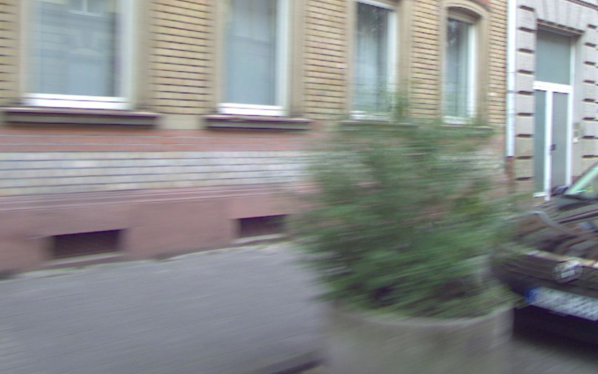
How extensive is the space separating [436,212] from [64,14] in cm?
584

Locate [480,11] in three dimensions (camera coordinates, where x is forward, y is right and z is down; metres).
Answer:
(9.99, 3.07, -2.86)

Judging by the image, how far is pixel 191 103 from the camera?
6.66 meters

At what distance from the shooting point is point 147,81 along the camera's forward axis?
6.30 meters

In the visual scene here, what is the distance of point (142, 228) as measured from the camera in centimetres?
630

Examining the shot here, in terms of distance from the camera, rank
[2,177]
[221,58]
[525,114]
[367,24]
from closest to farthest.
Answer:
[2,177] < [221,58] < [367,24] < [525,114]

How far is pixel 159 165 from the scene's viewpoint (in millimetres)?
6491

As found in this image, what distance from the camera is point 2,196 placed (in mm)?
5490

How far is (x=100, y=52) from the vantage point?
6.61m

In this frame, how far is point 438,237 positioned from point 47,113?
16.1 feet

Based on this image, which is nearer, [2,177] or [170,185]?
[2,177]

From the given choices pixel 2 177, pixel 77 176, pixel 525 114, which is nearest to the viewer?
pixel 2 177

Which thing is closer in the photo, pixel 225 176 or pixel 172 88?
pixel 172 88

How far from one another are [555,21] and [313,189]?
385 inches

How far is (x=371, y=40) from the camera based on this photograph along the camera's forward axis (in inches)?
361

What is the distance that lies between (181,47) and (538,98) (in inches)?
301

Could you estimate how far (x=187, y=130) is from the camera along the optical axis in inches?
262

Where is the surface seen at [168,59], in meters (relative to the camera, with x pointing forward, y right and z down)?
(6.42, -1.39, -1.31)

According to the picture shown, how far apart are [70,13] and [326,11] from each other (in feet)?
10.4

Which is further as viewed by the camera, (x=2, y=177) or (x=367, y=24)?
(x=367, y=24)

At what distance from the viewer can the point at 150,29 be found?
626 centimetres

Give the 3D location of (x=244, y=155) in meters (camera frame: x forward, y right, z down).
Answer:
(7.13, -0.64, -0.37)

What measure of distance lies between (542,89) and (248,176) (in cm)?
703
